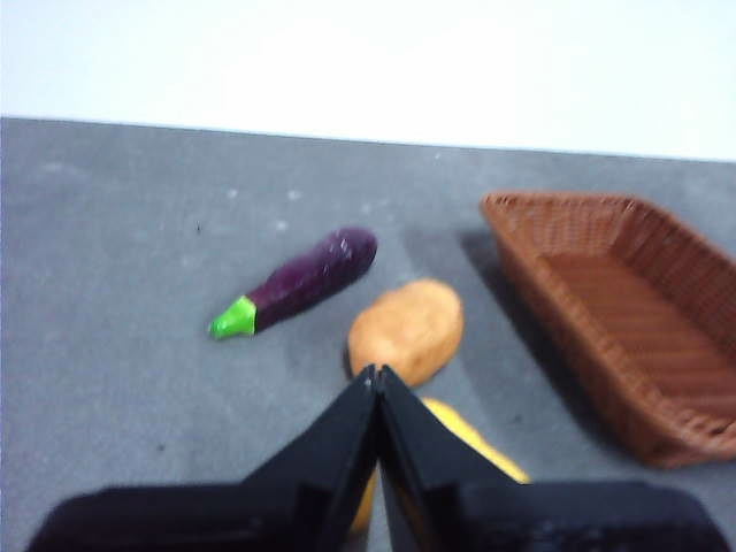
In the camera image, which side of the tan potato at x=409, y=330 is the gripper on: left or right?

left

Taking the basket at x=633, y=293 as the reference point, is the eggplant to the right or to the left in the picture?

left

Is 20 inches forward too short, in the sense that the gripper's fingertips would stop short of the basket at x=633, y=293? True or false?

false

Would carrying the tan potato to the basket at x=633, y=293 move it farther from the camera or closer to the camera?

farther

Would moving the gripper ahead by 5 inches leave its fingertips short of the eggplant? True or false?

true

